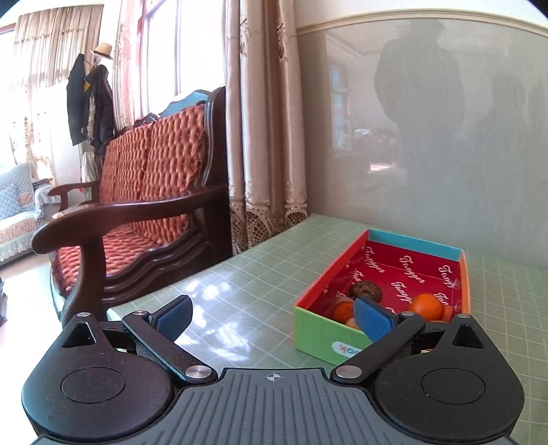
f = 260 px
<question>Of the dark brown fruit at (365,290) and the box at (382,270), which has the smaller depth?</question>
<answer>dark brown fruit</answer>
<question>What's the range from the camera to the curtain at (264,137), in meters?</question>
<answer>0.614</answer>
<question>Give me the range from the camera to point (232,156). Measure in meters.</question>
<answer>0.641</answer>
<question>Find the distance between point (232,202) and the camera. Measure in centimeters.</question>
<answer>68.4</answer>
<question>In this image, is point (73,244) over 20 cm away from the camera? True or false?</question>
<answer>true</answer>
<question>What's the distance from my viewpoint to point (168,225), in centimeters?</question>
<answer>87.4</answer>
